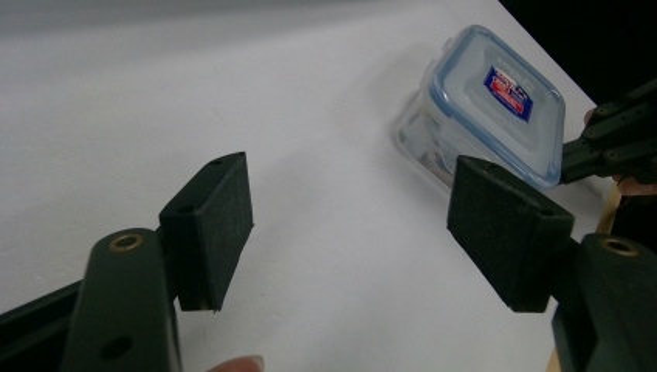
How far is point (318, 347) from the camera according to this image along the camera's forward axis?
137 mm

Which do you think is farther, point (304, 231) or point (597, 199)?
point (597, 199)

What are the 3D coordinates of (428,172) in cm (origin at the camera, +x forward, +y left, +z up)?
(22.3, -6.6, 0.9)

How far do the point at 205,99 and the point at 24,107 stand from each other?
2.77 inches

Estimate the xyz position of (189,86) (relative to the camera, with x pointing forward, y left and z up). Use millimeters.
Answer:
(170, 71, 51)

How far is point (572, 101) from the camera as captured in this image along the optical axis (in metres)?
0.410

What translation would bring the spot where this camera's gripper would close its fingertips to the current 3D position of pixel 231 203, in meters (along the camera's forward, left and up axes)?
(-0.019, 0.030, -0.009)

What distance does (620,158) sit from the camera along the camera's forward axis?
0.212m

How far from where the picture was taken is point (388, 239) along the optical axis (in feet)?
0.594

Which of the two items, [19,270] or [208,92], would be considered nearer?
[19,270]

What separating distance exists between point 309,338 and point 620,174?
227 mm

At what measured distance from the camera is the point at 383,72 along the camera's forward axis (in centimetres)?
25.5

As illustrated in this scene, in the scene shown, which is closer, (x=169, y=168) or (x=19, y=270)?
(x=19, y=270)

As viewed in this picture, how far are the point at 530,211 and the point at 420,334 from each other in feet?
0.358

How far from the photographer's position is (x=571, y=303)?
7.0cm

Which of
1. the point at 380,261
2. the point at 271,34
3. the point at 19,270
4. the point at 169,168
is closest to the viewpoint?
the point at 19,270

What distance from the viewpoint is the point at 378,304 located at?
15.9 cm

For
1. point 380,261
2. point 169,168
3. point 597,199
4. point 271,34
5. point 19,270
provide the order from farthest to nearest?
point 597,199 → point 271,34 → point 380,261 → point 169,168 → point 19,270

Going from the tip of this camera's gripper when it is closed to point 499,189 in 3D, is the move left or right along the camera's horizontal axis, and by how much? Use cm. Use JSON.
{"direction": "right", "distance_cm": 3.9}

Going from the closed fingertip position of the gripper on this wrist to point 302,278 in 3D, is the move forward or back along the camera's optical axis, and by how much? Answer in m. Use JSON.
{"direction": "forward", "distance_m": 0.041}

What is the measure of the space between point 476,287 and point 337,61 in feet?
0.565

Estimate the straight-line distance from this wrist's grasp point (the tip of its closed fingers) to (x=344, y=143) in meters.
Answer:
0.096

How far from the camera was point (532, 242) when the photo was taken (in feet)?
0.246

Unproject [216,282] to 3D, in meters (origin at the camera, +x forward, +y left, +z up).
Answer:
(0.078, 0.026, -0.022)

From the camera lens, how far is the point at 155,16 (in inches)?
7.17

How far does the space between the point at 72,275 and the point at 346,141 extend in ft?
0.472

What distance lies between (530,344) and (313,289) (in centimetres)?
13.9
